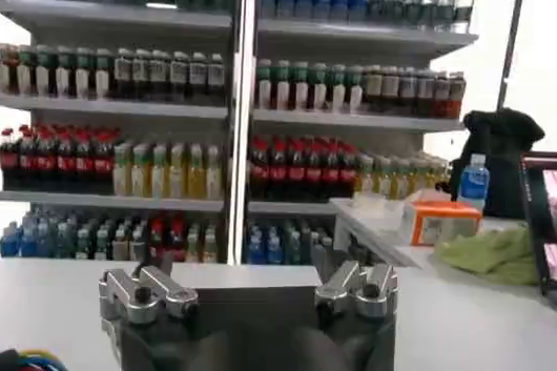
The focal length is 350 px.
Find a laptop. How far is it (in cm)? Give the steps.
Position in the image: (544, 166)
Edges: (544, 152), (544, 295)
Size in pixels = 295 - 152 = 143 px
True size ≈ 25.7 cm
Distance = focal length * true size / size in pixels = 350 * 25.7 / 143 = 62.9 cm
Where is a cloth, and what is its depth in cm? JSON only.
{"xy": [493, 254], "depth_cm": 64.9}
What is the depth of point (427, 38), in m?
1.37
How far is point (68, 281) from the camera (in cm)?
53.5
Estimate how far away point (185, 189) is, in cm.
138.0
